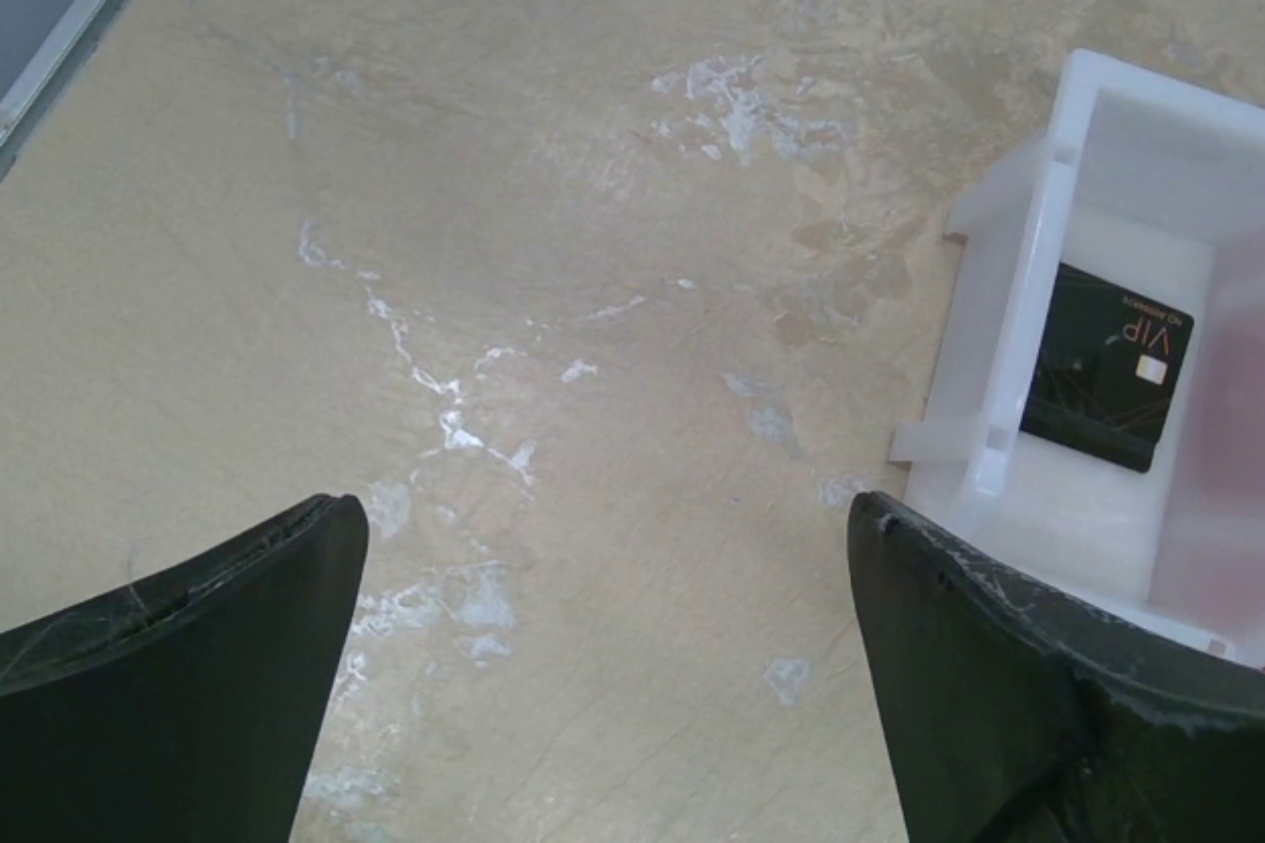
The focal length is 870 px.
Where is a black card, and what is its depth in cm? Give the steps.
Pixel: (1114, 346)
Endpoints: (1077, 448), (1130, 291)
Span in pixels = sqrt((1130 - 1077)^2 + (448 - 291)^2) = 166 px
Physical span ≈ 6.4 cm
Distance from the camera = focal length * physical span / span in pixels = 870 * 6.4 / 166 = 33.5 cm
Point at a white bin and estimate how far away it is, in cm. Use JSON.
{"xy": [1225, 207], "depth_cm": 31.0}
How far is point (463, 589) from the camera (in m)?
0.306
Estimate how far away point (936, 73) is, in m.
0.343
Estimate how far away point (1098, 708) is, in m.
0.068
